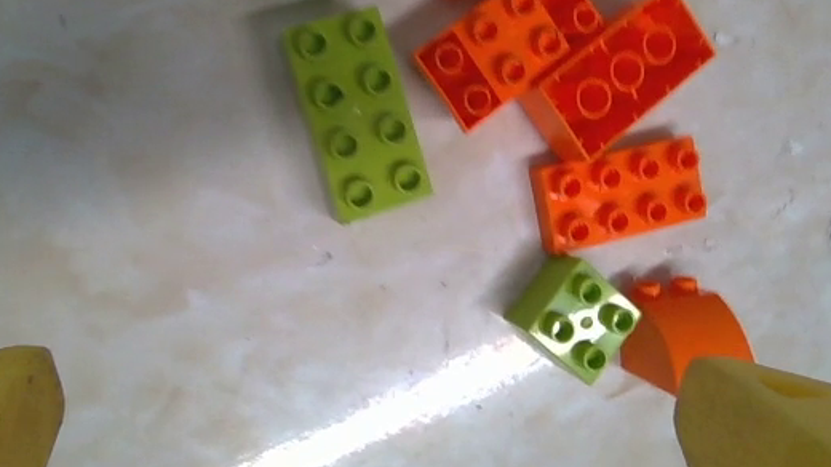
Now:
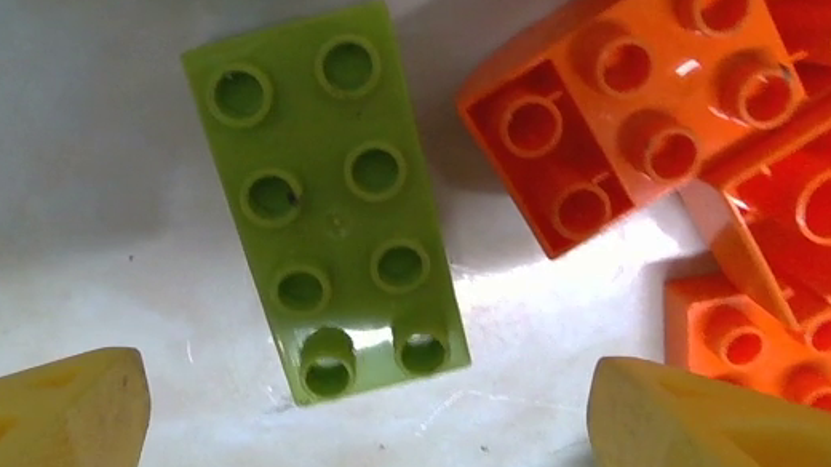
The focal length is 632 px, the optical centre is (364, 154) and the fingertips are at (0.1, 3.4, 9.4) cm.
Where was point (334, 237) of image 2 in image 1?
[360, 115]
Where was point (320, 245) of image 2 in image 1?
[353, 120]
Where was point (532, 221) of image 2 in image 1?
[454, 109]
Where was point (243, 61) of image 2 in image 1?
[316, 28]
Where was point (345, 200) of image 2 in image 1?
[365, 96]
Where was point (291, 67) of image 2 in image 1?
[338, 31]
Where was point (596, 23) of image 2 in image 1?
[472, 12]
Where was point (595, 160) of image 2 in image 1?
[479, 78]
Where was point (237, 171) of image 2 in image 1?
[312, 81]
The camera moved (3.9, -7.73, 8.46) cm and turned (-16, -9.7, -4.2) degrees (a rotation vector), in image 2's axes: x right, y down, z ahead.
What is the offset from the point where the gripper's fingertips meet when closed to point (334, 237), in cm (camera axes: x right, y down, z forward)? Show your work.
Match in image 1: (360, 115)
Lens distortion: small
Without the rotation = (360, 115) rotated by (16, 9.7, 4.2) degrees = (482, -68)
Disparity in y = -68 - 237 = -305 px
Pixels from centre = -68 - 154 = -222 px
Depth = (focal length · move down - pixels from centre · move ahead) / disparity = (632 · (-7.73) - (-222) · 8.46) / (-305) = (-4885.36 - (-1878.12)) / (-305) = -3007.24 / (-305) = 9.9 cm
Right of the camera = (x - centre x) · depth / focal length = (334 - 364) · 9.9 / 632 = -0.5 cm
Down from the camera = (y - centre y) · depth / focal length = (237 - 154) · 9.9 / 632 = 1.3 cm
Offset = (right, down, depth) - fingertips = (-0.5, 1.3, 9.9) - (0.1, 3.4, 9.4) = (-0.6, -2.1, 0.5) cm
Is that point where the fingertips would close? maybe
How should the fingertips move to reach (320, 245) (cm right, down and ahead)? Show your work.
Match in image 1: (353, 120)
Lens distortion: small
Without the rotation = (353, 120) rotated by (16, 9.7, 4.2) degrees = (473, -63)
Disparity in y = -63 - 245 = -308 px
Pixels from centre = -63 - 154 = -217 px
Depth = (focal length · move down - pixels from centre · move ahead) / disparity = (632 · (-7.73) - (-217) · 8.46) / (-308) = (-4885.36 - (-1835.82)) / (-308) = -3049.54 / (-308) = 9.9 cm
Right of the camera = (x - centre x) · depth / focal length = (320 - 364) · 9.9 / 632 = -0.7 cm
Down from the camera = (y - centre y) · depth / focal length = (245 - 154) · 9.9 / 632 = 1.4 cm
Offset = (right, down, depth) - fingertips = (-0.7, 1.4, 9.9) - (0.1, 3.4, 9.4) = (-0.8, -2.0, 0.5) cm
Is that point where the fingertips would close? maybe
